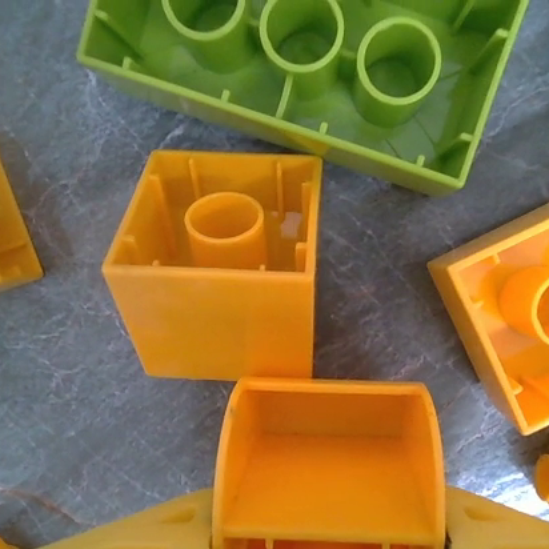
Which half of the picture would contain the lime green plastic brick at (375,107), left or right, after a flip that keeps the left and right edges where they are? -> right
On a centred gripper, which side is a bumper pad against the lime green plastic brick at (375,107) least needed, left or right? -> left
